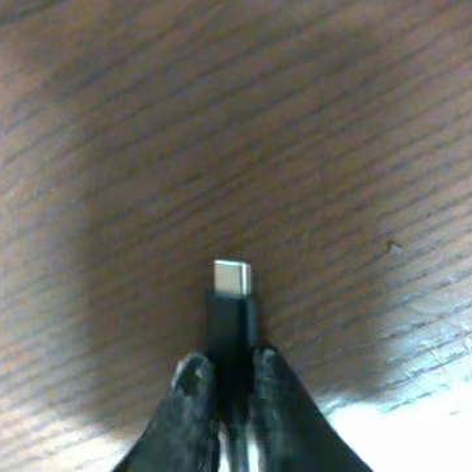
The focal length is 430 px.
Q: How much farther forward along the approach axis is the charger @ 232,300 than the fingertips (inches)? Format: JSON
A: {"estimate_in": 0.3}
